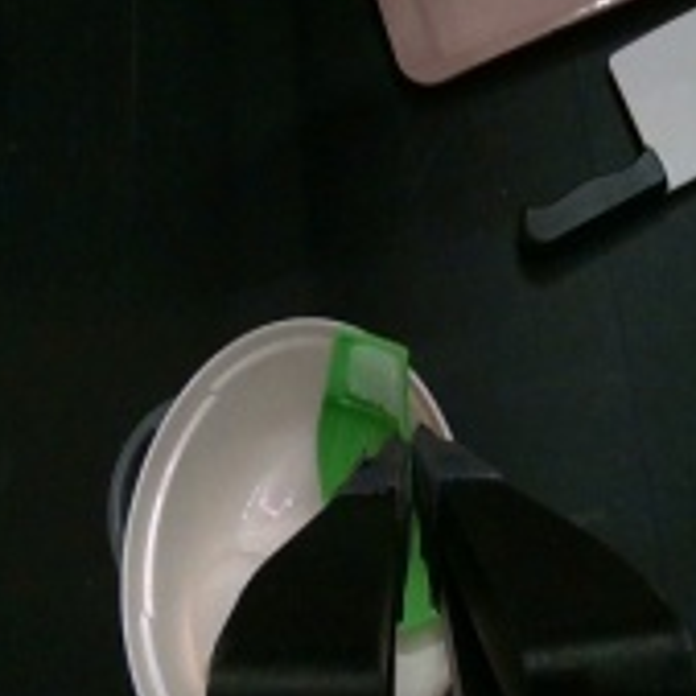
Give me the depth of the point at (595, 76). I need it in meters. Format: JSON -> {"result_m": 0.275}
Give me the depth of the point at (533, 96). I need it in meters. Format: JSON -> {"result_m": 0.281}
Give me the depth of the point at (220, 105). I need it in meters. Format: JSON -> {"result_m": 0.334}
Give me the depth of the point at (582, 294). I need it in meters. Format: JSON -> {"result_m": 0.250}
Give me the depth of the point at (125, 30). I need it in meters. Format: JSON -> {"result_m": 0.370}
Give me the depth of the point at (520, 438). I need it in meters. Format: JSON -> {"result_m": 0.242}
